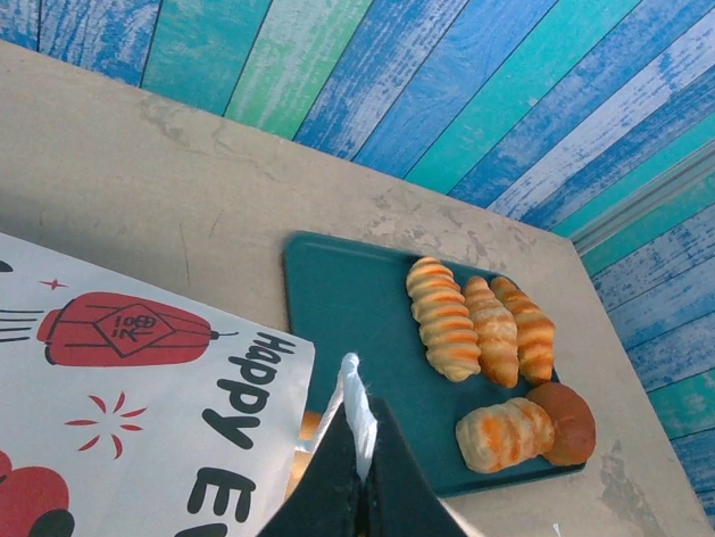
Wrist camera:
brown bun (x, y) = (571, 420)
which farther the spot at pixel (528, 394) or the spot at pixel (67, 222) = The spot at pixel (528, 394).
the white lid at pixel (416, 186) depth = Not in the image.
